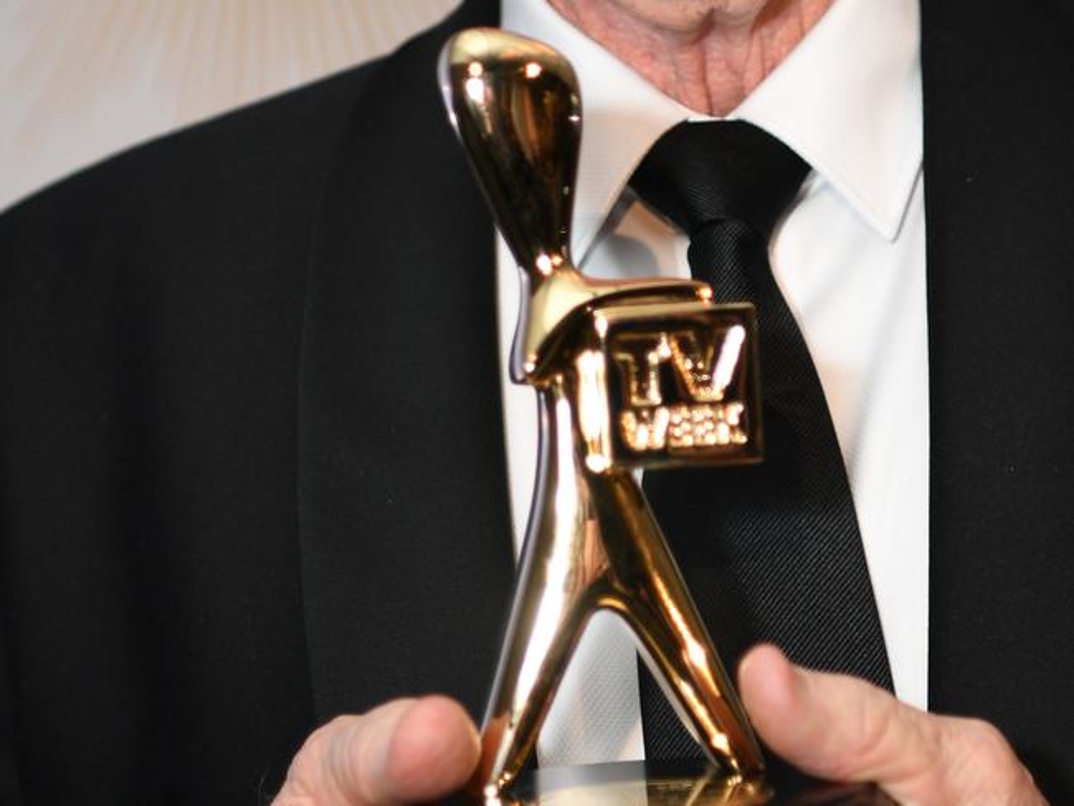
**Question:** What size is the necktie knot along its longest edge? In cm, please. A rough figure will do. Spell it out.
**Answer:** five centimetres

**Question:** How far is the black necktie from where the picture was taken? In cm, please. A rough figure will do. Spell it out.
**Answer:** eighty-eight centimetres

